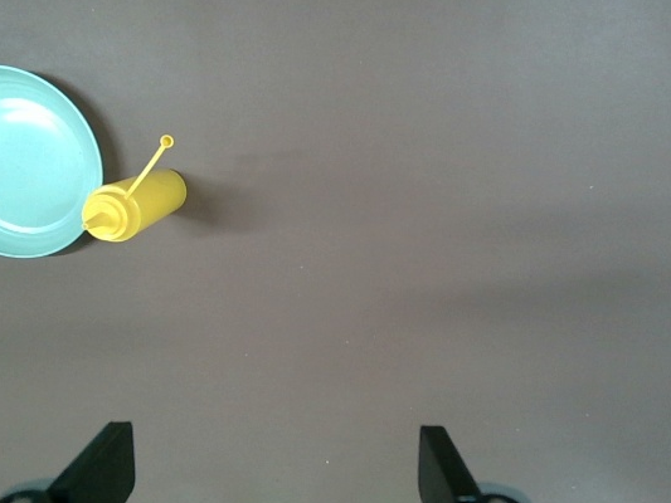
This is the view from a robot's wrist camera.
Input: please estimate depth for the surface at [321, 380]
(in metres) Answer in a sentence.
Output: From where the picture was taken, the surface at [321, 380] is about 0.588 m away.
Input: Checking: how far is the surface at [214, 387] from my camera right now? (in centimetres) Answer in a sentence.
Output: Along the camera's viewing axis, the surface at [214, 387] is 58.9 cm out.
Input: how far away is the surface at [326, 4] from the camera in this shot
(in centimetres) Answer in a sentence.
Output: From the viewpoint of this photo, the surface at [326, 4] is 47.9 cm away.
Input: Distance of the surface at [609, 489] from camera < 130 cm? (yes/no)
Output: yes
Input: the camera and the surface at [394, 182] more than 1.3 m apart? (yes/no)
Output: no
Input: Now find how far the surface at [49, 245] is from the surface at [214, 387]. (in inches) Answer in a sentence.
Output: The Euclidean distance from the surface at [214, 387] to the surface at [49, 245] measures 9.8 in.
